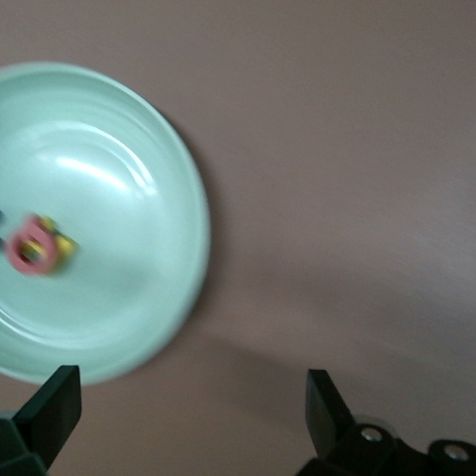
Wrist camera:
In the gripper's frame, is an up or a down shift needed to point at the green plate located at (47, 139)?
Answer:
up
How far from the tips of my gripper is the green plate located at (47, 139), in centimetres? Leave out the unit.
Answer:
19.2
